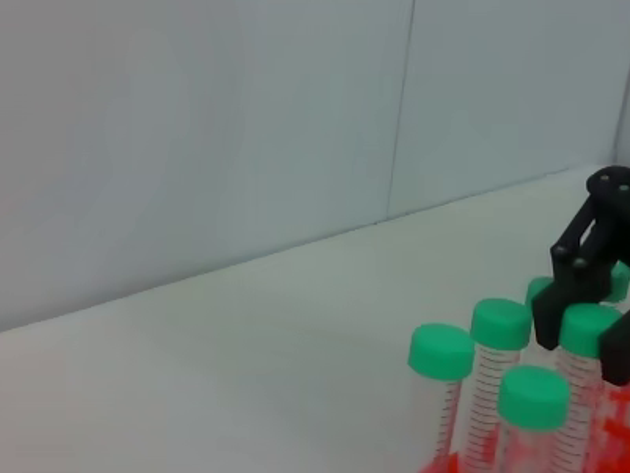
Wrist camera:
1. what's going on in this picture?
a black gripper is reaching in at the right over a group of clear tubes with green caps, on a pale surface next to a plain wall.
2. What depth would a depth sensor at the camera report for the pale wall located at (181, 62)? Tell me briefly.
The pale wall located at (181, 62) lies at roughly 57.2 cm from the camera.
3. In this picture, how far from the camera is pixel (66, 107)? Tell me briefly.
Pixel (66, 107) appears at a camera distance of 52.7 cm.
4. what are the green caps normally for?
sealing the tubes closed
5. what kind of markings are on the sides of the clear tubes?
they have rows of short horizontal lines, like a measuring scale.
